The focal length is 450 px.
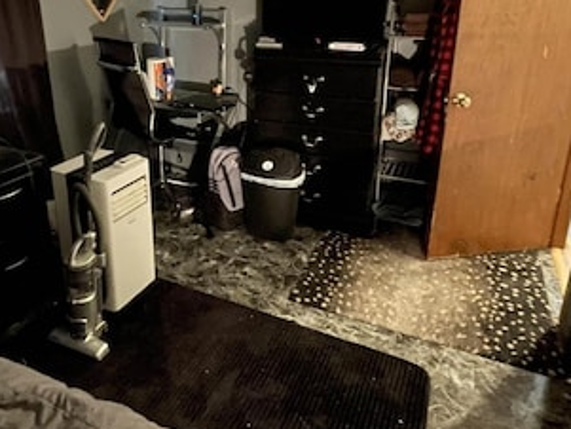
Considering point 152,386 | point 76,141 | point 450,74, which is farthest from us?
point 76,141

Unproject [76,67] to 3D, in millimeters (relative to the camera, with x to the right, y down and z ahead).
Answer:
(-1383, -969, 2665)

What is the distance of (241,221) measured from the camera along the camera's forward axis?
2.98 meters

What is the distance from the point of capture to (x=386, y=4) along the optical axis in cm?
254

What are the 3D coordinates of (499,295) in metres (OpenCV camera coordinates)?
(1.00, 0.35, 2.56)

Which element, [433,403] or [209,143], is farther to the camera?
[209,143]

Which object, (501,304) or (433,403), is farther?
(501,304)

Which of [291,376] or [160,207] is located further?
[160,207]

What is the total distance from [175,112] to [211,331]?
147cm

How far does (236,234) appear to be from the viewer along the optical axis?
115 inches

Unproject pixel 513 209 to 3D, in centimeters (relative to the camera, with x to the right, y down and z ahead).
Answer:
(119, -7, 277)

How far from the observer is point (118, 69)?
2.53m

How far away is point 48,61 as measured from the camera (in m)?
2.41

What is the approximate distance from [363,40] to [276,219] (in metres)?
1.17

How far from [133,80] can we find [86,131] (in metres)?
0.74

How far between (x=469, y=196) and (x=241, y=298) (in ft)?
4.46

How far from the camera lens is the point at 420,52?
2860 mm

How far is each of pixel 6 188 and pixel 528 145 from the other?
257 cm

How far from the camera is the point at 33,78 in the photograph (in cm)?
229

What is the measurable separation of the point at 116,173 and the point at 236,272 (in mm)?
923

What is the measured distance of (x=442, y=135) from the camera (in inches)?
101

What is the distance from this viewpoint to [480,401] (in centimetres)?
197

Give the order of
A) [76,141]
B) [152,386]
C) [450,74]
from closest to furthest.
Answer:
[152,386] → [450,74] → [76,141]
